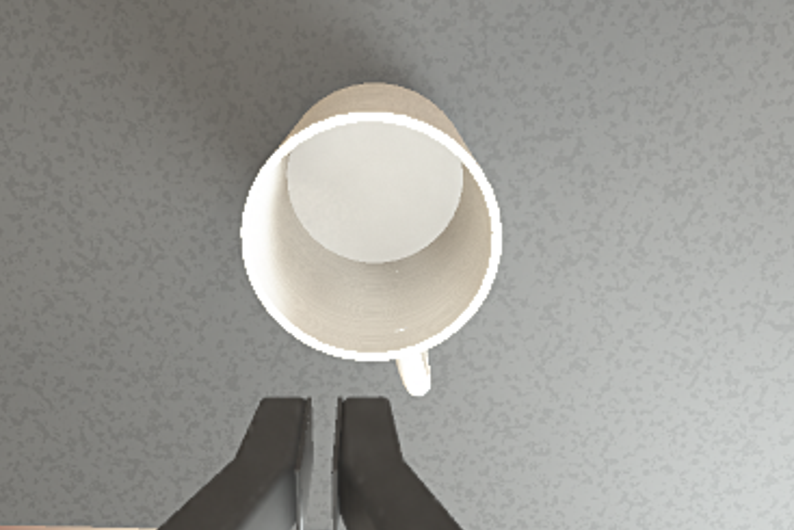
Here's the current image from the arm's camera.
Along the tool axis, the mug sits beyond the tool tip by 21.7 centimeters.
From the fingertips, the distance to the point at (697, 496) comes to 33.5 centimeters.
With respect to the gripper tips, the lateral displacement of the mug is 1.1 centimeters to the right.
The Euclidean distance from the gripper fingertips to the point at (18, 325) is 29.4 centimeters.
